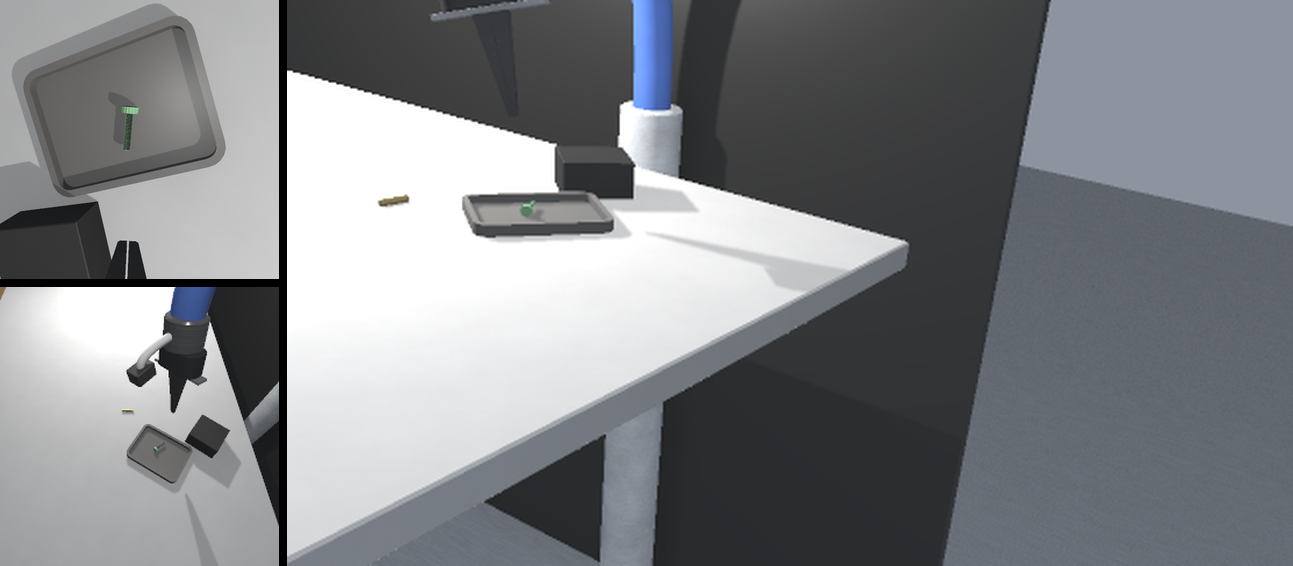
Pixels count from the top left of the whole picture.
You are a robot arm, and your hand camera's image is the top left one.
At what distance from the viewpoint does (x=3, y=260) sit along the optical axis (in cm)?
21.3

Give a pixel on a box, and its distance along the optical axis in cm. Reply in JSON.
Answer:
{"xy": [52, 243], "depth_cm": 20.1}

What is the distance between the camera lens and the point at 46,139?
22.5 centimetres

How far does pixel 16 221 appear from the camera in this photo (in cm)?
22.3

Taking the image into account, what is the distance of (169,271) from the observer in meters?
0.228

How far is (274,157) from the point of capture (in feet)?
0.654

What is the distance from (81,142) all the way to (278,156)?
13.9cm

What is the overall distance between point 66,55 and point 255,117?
0.143 metres

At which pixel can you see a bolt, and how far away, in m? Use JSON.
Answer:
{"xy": [128, 124], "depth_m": 0.208}

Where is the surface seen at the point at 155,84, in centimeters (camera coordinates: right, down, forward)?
(1.1, -3.9, 20.7)

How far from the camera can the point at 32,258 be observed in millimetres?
207

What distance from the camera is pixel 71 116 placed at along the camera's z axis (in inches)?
8.87

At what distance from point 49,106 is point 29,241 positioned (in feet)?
0.333

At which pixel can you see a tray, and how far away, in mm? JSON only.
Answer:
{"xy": [96, 120], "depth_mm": 221}

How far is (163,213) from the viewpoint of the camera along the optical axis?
223 millimetres

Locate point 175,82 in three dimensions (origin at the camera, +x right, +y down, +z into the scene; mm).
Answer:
(24, -39, 204)
